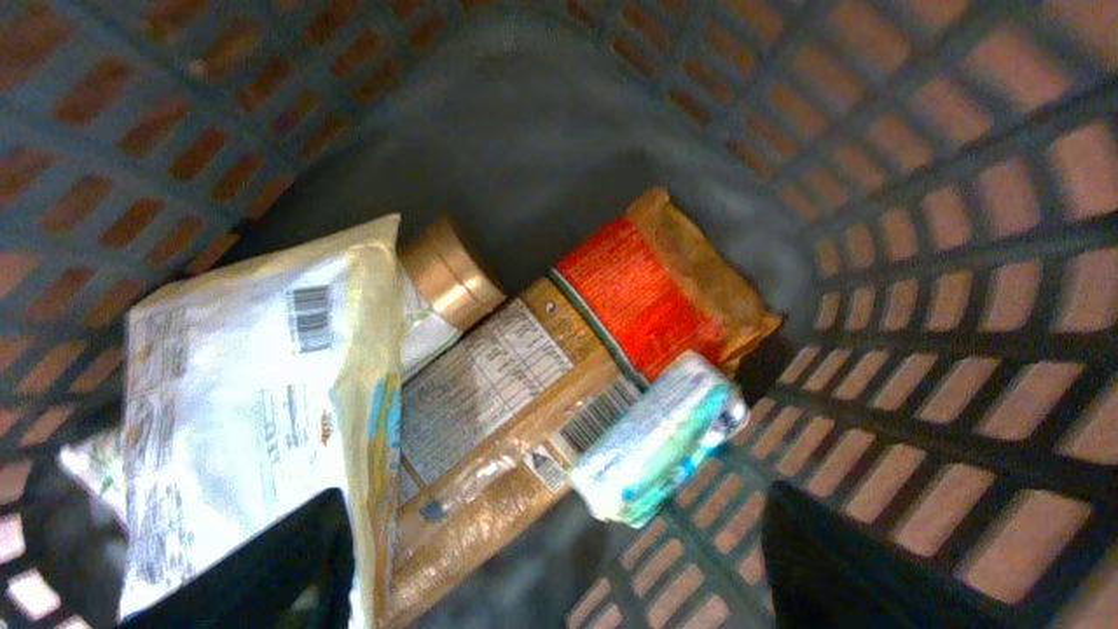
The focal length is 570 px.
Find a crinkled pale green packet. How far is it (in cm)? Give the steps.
Location: (647, 456)
Opposite edges: (590, 512), (725, 377)
Size in the image = √((725 − 590)² + (512 − 377)²) = 191 px
Actual size ≈ 7.7 cm
Distance from the camera = focal length × actual size ÷ size in the image = 570 × 7.7 ÷ 191 = 23.0 cm
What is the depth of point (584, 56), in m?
0.29
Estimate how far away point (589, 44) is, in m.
0.28
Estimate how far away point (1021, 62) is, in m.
0.14
